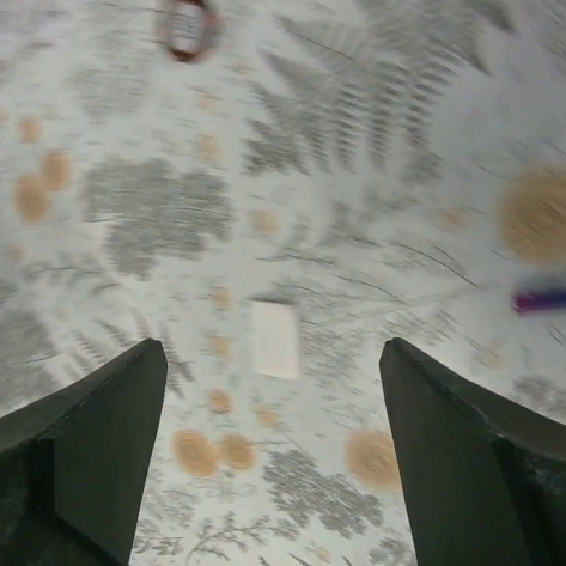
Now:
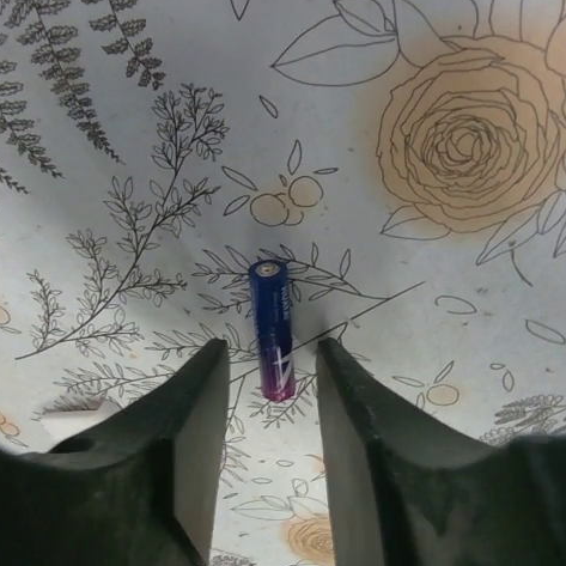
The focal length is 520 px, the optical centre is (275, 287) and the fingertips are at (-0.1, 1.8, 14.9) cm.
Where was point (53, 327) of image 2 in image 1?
[295, 247]
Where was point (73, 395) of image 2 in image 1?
[276, 293]
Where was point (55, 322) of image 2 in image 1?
[298, 245]
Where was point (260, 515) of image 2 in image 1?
[340, 420]
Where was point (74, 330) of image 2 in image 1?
[305, 253]
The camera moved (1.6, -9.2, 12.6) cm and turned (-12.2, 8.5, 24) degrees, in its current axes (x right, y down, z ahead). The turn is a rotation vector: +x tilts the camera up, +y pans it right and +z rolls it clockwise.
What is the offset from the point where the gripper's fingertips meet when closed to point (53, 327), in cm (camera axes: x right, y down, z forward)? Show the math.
In image 1: (295, 247)
Lens distortion: small
Without the rotation = (295, 247) rotated by (12.2, -8.5, -24) degrees = (176, 146)
Parallax in y = 146 - 327 = -181 px
Pixels from centre = 146 - 287 = -141 px
Depth = (focal length · move down - pixels from centre · move ahead) / parallax = (520 · (-9.2) - (-141) · 12.6) / (-181) = (-4784 - (-1776.6)) / (-181) = -3007.4 / (-181) = 16.6 cm
Right of the camera = (x - centre x) · depth / focal length = (53 - 275) · 16.6 / 520 = -7.1 cm
Down from the camera = (y - centre y) · depth / focal length = (327 - 287) · 16.6 / 520 = 1.3 cm
Offset = (right, down, depth) - fingertips = (-7.1, 1.3, 16.6) - (-0.1, 1.8, 14.9) = (-7.0, -0.5, 1.7) cm
Between the fingers? no
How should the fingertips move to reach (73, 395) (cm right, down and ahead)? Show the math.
In image 1: (276, 293)
Lens distortion: small
Without the rotation = (276, 293) rotated by (12.2, -8.5, -24) degrees = (179, 199)
Parallax in y = 199 - 395 = -196 px
Pixels from centre = 199 - 287 = -88 px
Depth = (focal length · move down - pixels from centre · move ahead) / parallax = (520 · (-9.2) - (-88) · 12.6) / (-196) = (-4784 - (-1108.8)) / (-196) = -3675.2 / (-196) = 18.8 cm
Right of the camera = (x - centre x) · depth / focal length = (73 - 275) · 18.8 / 520 = -7.3 cm
Down from the camera = (y - centre y) · depth / focal length = (395 - 287) · 18.8 / 520 = 3.9 cm
Offset = (right, down, depth) - fingertips = (-7.3, 3.9, 18.8) - (-0.1, 1.8, 14.9) = (-7.2, 2.1, 3.9) cm
Between the fingers? no
